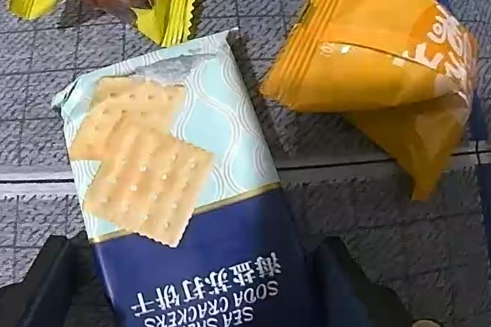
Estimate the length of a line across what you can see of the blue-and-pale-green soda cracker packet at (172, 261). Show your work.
True size ≈ 5.1 cm
Edge pixels: (104, 284), (293, 221)
Apparent size = √((293 − 104)² + (284 − 221)²) = 199 px
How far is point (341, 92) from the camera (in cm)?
10.9
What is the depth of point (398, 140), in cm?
12.2
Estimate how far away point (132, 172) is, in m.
0.11
